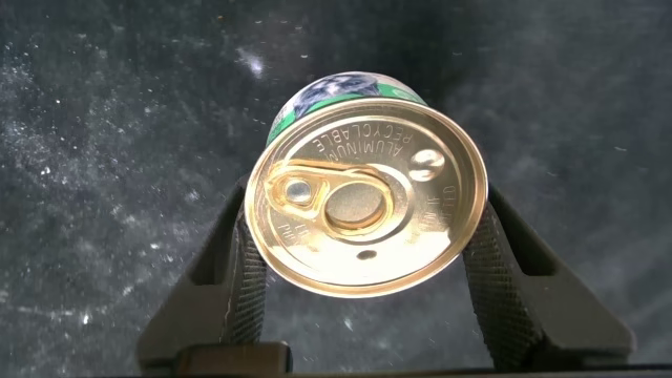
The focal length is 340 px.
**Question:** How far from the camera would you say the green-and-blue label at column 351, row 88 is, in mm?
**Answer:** 90 millimeters

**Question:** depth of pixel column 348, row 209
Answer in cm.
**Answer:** 9.6 centimeters

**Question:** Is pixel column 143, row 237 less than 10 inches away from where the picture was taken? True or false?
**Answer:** true

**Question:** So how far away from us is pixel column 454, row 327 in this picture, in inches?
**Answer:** 7.3 inches

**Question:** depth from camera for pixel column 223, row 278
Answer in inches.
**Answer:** 3.3 inches

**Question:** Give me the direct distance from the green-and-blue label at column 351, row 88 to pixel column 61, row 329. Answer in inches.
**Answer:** 5.6 inches

